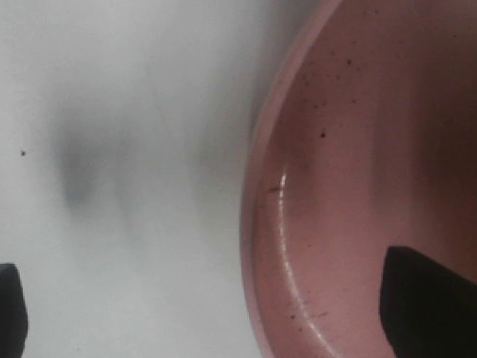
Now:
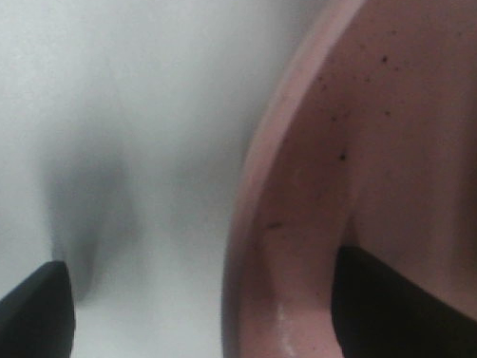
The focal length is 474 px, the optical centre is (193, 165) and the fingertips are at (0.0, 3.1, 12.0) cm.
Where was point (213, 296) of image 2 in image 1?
[234, 246]
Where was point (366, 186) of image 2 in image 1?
[342, 156]
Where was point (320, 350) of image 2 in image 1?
[314, 294]
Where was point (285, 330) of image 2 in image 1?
[287, 276]
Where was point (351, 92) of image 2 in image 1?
[326, 86]
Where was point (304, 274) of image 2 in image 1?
[299, 228]
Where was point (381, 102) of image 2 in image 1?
[349, 93]
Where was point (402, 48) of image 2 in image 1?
[361, 54]
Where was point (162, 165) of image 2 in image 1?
[191, 152]
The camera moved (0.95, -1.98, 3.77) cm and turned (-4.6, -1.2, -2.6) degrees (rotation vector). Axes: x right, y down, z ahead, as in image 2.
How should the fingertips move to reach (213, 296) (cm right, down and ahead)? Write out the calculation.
Same point in image 1: (234, 246)
Lens distortion: small
Without the rotation = (234, 246) rotated by (4.6, 1.2, 2.6) degrees = (241, 209)
Parallax in y = 209 - 296 = -87 px
Pixels from centre = 209 - 165 = 44 px
Depth = (focal length × move down - pixels from centre × move ahead) / parallax = (474 × (-1.98) - 44 × 3.77) / (-87) = (-938.52 - 165.88) / (-87) = -1104.4 / (-87) = 12.7 cm
Right of the camera = (x - centre x) × depth / focal length = (213 - 193) × 12.7 / 474 = 0.5 cm
Down from the camera = (y - centre y) × depth / focal length = (296 - 165) × 12.7 / 474 = 3.5 cm
From the fingertips = (right, down, depth) - fingertips = (0.5, 3.5, 12.7) - (0.0, 3.1, 12.0) = (0.5, 0.4, 0.7) cm
Between the fingers? yes
